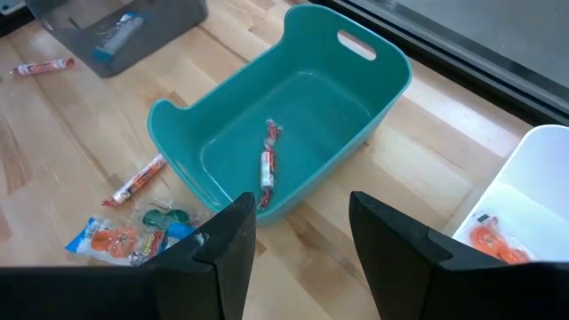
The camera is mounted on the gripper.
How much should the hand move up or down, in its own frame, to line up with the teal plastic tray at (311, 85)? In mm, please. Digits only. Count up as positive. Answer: +16
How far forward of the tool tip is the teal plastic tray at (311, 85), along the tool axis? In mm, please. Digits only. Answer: 243
